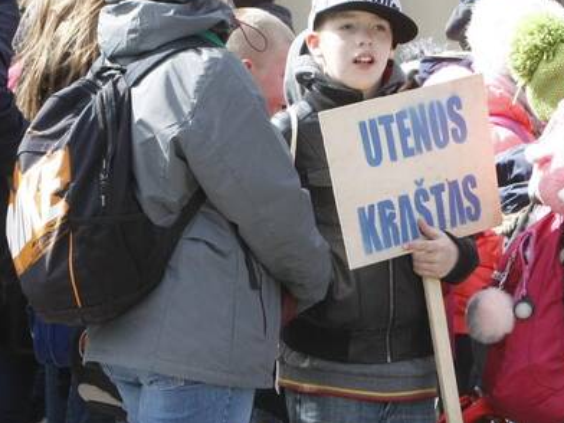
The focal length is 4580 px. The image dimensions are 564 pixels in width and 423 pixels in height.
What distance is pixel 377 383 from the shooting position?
9558 mm

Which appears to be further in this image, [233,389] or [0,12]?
[0,12]

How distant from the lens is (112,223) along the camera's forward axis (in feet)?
28.7

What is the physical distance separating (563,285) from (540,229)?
0.59 feet

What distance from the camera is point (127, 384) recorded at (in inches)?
359

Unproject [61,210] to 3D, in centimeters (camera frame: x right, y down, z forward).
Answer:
(-42, 0, 877)

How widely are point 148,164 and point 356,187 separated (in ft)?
2.27

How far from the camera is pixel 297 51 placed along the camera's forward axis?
9.90 meters

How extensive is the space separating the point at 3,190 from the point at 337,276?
171 centimetres

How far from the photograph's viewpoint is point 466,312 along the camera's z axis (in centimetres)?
987

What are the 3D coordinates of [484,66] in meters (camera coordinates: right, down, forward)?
(0.49, -0.35, 11.08)

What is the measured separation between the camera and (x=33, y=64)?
1041cm

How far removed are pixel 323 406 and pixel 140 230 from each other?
952mm

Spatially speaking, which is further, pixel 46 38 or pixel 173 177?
pixel 46 38

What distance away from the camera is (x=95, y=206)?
28.8ft

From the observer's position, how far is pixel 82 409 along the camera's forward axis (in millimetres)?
10677

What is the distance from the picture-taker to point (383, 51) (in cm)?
962

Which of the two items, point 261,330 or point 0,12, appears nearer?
point 261,330

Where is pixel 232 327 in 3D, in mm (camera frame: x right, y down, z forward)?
(-97, 225, 8903)

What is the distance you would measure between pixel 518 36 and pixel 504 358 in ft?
3.63

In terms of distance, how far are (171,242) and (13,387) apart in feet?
9.55
